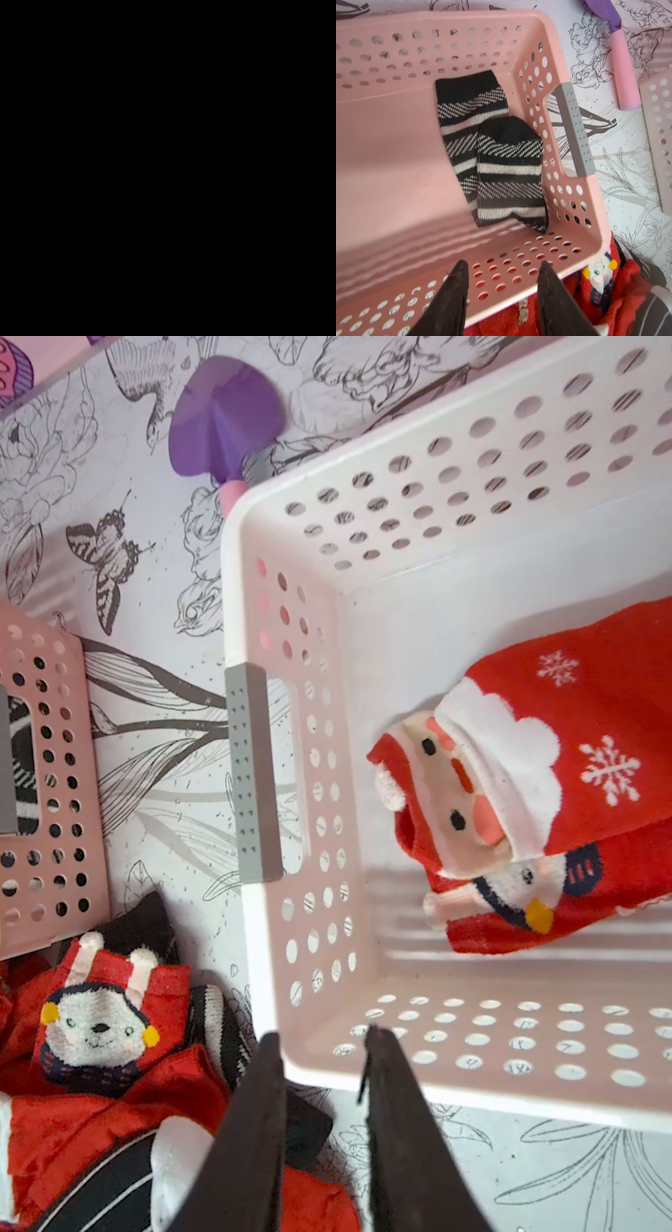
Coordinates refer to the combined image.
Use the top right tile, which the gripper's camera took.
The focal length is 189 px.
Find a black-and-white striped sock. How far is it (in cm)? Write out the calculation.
Position in the image: (494, 152)
Endpoints: (480, 72), (505, 219)
Apparent size = sqrt((505 - 480)^2 + (219 - 72)^2) = 149 px
True size: about 15.8 cm
Depth = focal length * true size / apparent size = 189 * 15.8 / 149 = 20.0 cm
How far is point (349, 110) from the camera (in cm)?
19.4
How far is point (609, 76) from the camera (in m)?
0.282
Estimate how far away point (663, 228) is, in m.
0.285
